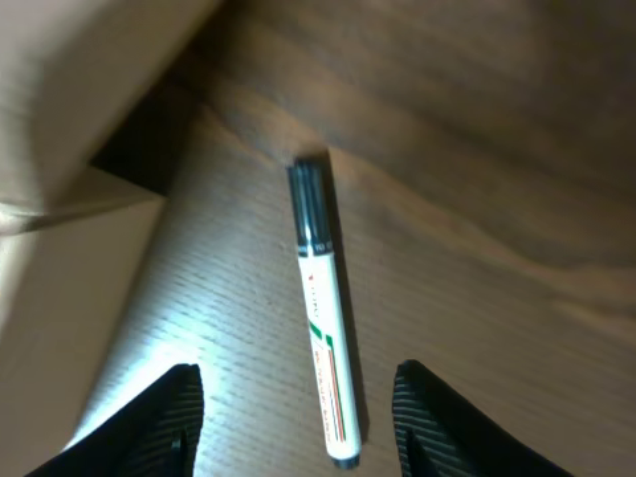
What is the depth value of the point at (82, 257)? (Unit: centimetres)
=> 12.5 centimetres
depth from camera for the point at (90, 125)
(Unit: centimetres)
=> 10.1 centimetres
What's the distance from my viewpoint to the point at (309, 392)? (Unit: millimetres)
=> 205 millimetres
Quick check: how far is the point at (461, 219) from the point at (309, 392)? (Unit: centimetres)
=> 10.7 centimetres
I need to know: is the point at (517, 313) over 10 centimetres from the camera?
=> Yep
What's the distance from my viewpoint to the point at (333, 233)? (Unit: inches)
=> 7.6 inches
